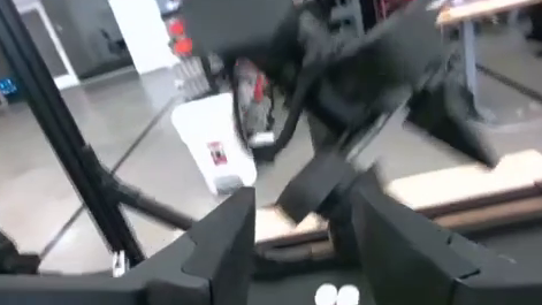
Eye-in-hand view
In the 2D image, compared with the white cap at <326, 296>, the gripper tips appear higher.
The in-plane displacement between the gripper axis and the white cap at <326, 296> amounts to 6.3 cm right and 30.2 cm down.
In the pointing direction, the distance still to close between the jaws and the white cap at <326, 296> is 27.6 cm.
